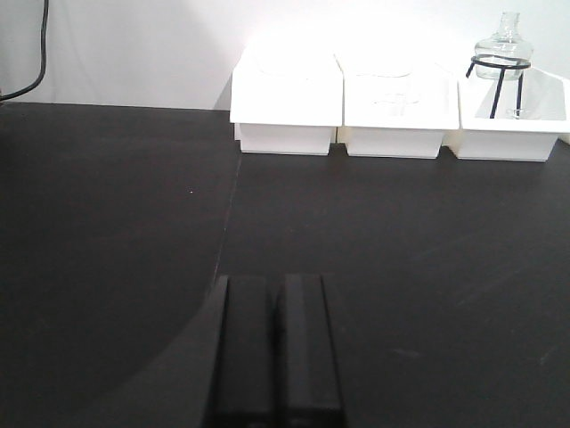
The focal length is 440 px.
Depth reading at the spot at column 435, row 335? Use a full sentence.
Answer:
From where the picture was taken, the spot at column 435, row 335 is about 33.4 cm away.
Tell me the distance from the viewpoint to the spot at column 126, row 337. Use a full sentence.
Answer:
The spot at column 126, row 337 has a depth from the camera of 32.4 cm.
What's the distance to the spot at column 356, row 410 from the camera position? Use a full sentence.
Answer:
The camera is separated from the spot at column 356, row 410 by 7.2 cm.
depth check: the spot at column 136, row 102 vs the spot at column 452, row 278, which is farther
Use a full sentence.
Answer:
Checking the spot at column 136, row 102 against the spot at column 452, row 278, the farther from the camera turns out to be the spot at column 136, row 102.
